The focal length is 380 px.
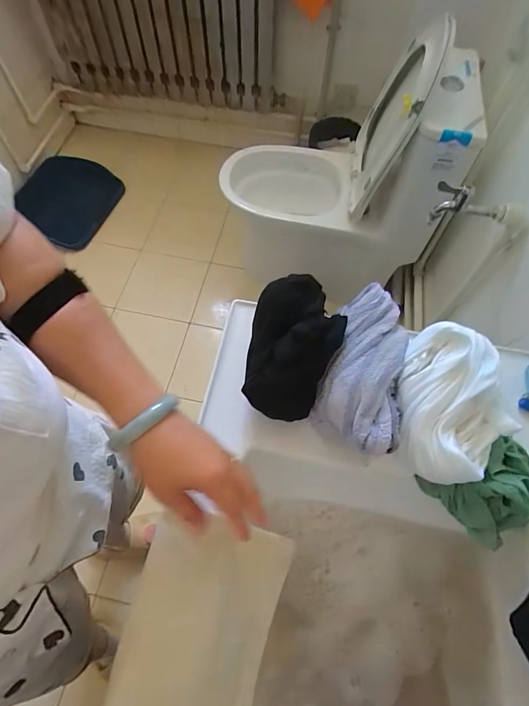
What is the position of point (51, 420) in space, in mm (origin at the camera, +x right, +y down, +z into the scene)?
(-144, 46, 255)

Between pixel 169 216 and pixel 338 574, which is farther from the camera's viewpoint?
pixel 169 216

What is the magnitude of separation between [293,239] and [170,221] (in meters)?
0.54

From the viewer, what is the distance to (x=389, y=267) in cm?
125.2

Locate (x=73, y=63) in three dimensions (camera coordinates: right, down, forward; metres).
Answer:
(-0.738, -1.116, 1.458)

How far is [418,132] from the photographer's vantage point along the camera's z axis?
864mm

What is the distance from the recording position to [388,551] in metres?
0.46

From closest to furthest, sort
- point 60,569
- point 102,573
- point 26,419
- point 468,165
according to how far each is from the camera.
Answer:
point 26,419, point 60,569, point 468,165, point 102,573

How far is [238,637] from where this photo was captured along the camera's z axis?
38.7 centimetres

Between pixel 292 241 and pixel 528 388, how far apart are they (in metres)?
1.06

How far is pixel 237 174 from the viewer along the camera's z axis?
1.25 metres

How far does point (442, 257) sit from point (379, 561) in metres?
1.07

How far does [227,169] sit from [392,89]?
534 mm

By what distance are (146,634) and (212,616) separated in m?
0.07

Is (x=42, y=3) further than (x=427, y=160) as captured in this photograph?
Yes

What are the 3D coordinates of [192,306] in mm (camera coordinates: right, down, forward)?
(-319, -207, 1670)

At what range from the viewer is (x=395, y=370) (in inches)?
15.22

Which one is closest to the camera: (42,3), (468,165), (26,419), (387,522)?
(26,419)

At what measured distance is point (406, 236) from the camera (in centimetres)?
112.0

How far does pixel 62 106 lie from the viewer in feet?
5.55

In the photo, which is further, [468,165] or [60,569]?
[468,165]

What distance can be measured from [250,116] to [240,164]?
49.4 cm

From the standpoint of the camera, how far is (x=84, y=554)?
405 millimetres
